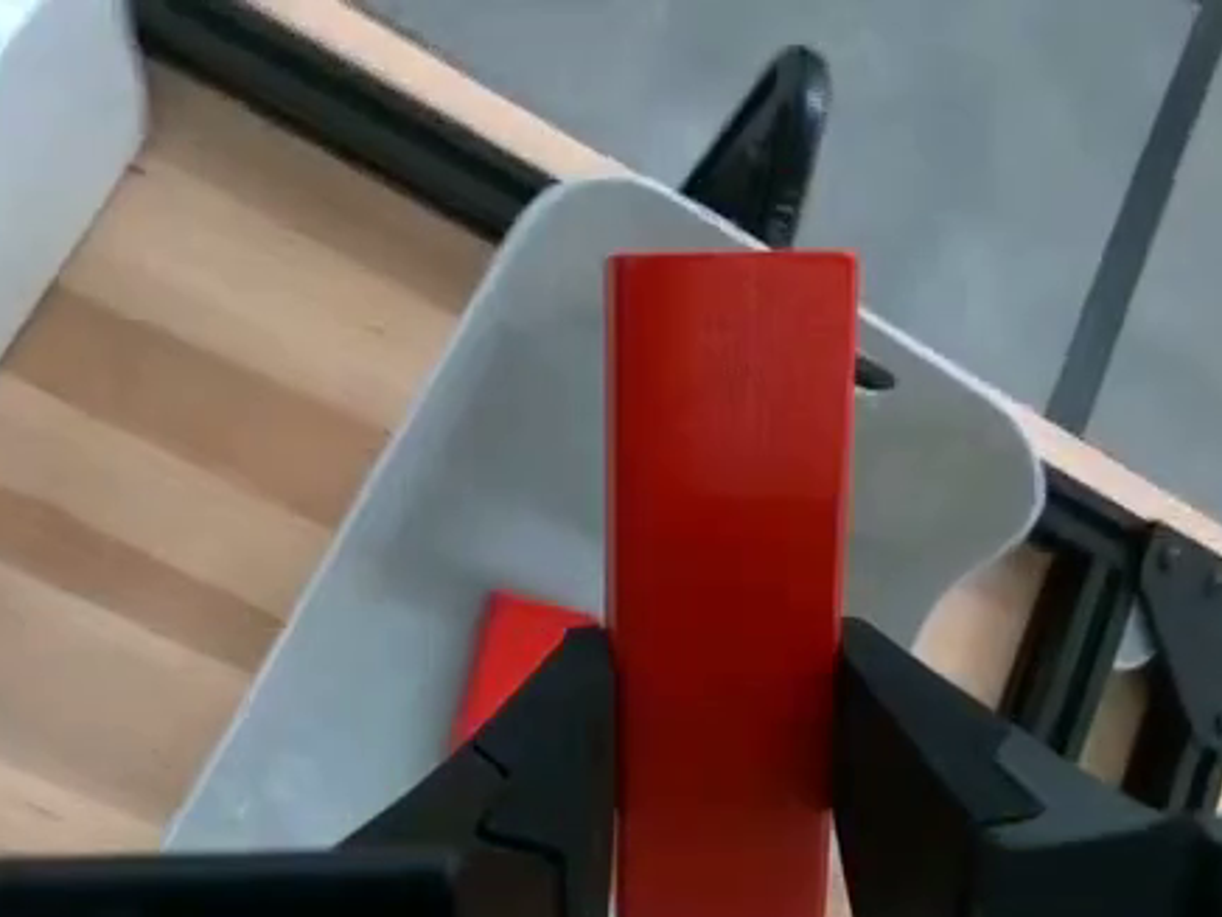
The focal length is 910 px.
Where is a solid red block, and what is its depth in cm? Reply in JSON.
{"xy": [730, 321], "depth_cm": 8.7}
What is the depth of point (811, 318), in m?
0.087
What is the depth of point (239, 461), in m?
0.250
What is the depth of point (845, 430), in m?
0.088
